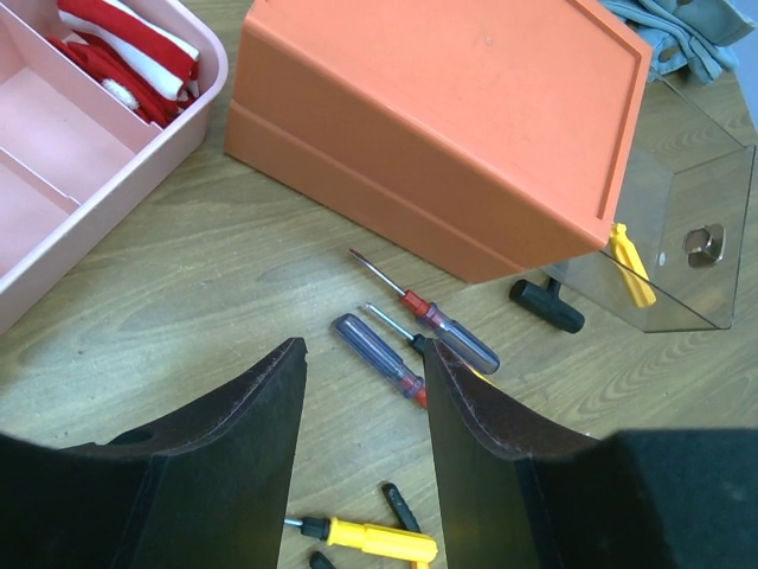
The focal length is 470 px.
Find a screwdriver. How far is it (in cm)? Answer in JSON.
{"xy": [475, 352], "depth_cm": 38.5}
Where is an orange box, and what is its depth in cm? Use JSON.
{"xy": [464, 129], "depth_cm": 25.0}
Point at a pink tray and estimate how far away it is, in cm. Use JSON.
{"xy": [83, 159], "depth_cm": 30.6}
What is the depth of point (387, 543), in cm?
32.6
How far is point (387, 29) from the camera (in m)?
0.24
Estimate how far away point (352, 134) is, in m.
0.26
